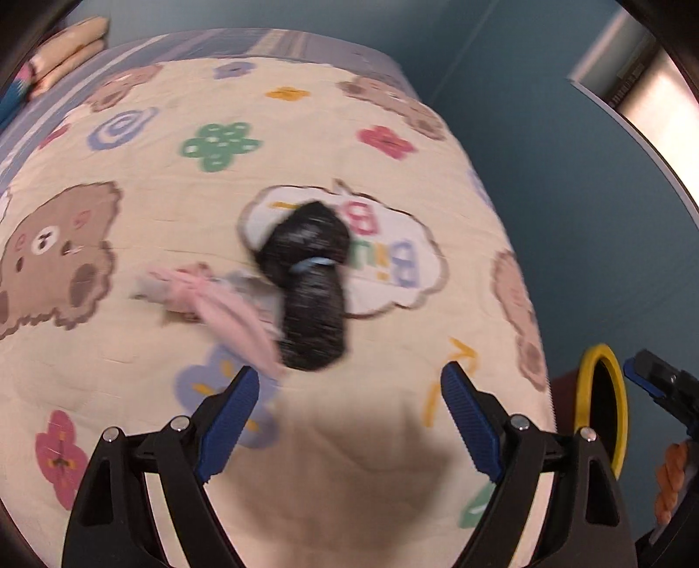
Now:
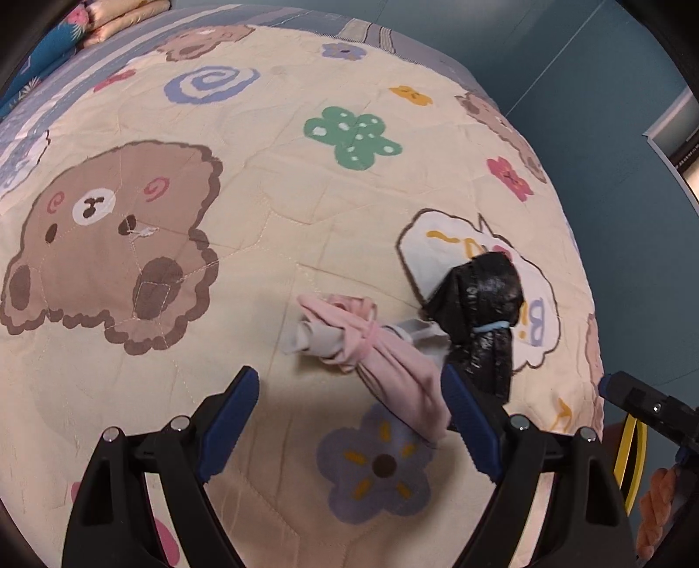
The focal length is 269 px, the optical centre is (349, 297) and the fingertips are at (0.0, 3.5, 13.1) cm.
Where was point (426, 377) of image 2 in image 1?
[242, 313]
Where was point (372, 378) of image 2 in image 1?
[203, 319]
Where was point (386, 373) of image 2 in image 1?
[210, 313]
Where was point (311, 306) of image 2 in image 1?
[155, 271]
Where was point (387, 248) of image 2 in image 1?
[230, 224]
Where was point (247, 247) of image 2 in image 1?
[134, 245]
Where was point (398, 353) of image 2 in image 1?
[217, 297]
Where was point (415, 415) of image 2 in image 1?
[243, 349]
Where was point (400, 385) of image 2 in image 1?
[222, 322]
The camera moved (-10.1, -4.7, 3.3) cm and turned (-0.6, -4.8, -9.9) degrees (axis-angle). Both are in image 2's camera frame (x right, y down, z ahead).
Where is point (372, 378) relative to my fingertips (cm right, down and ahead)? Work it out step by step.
Match in image 1: (203, 319)
Lens distortion: too large to triangulate
Depth by eye ~ 14.2 cm
Right of the camera = (x - centre x) * depth / focal length = (372 - 349) * 14.2 / 269 = 1.2 cm
Down from the camera = (y - centre y) * depth / focal length = (378 - 297) * 14.2 / 269 = 4.3 cm
From the fingertips = (right, down, depth) - fingertips = (1.2, 4.3, 14.2) - (0.0, 3.5, 13.1) = (1.2, 0.8, 1.1) cm
Would the fingertips close on that exact spot? maybe
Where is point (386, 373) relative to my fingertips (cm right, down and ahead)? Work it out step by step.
Match in image 1: (210, 313)
Lens distortion: too large to triangulate
Depth by eye ~ 14.0 cm
Right of the camera ~ 2.0 cm
Down from the camera ~ 4.1 cm
From the fingertips = (right, down, depth) - fingertips = (2.0, 4.1, 14.0) - (0.0, 3.5, 13.1) = (2.0, 0.6, 0.9) cm
Would the fingertips close on that exact spot? maybe
